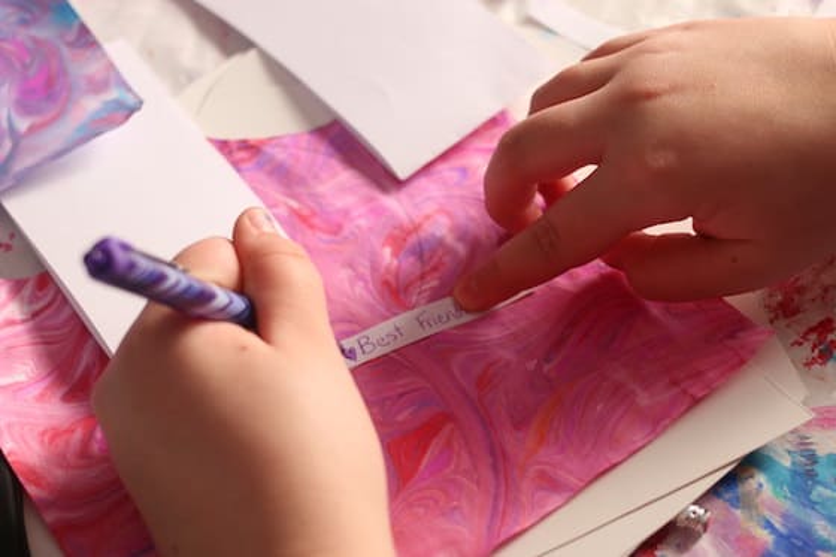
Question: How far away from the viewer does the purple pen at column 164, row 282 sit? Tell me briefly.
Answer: The purple pen at column 164, row 282 sits about 490 mm away.

